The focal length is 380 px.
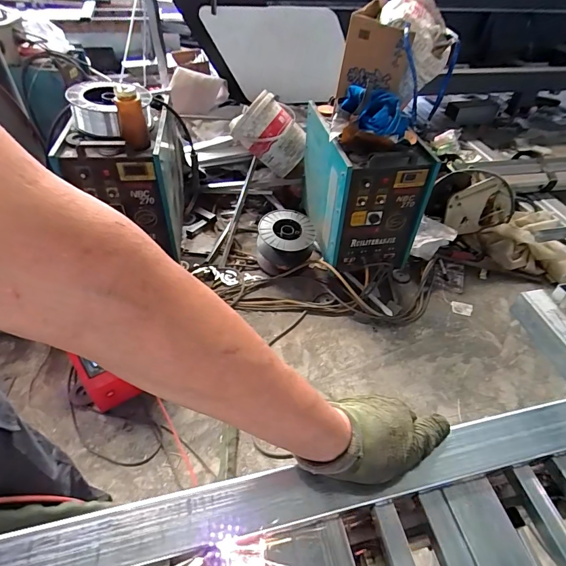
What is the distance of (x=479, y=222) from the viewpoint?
6.152 feet

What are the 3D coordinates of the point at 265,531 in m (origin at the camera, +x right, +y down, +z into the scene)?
(-0.015, 0.224, 0.347)

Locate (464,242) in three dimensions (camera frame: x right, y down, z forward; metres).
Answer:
(0.909, -0.202, 1.891)

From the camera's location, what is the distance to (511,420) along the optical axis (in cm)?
42.0

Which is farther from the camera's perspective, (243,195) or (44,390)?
(243,195)

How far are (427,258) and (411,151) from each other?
1.926 ft

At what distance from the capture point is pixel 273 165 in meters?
1.990

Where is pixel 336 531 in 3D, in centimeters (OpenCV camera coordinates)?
(5.0, 23.4, 36.1)

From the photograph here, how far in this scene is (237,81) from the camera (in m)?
2.229

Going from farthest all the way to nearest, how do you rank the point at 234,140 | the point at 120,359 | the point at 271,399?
the point at 234,140 > the point at 271,399 > the point at 120,359

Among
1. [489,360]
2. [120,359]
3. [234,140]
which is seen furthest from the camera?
[234,140]

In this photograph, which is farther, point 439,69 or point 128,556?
point 439,69

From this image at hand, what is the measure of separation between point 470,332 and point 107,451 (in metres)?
1.422

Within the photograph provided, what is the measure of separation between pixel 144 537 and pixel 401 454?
0.787 ft

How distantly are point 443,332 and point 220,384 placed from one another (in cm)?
151.0

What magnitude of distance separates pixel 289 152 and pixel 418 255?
814 millimetres

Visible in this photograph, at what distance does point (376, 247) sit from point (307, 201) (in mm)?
496

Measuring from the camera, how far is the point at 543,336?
0.596 meters

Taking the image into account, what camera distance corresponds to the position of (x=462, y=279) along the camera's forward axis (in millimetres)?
1783

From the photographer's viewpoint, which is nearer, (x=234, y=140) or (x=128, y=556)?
(x=128, y=556)

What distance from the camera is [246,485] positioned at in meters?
0.368

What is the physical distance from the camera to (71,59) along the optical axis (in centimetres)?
183.2

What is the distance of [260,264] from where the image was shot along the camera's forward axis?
1768 mm
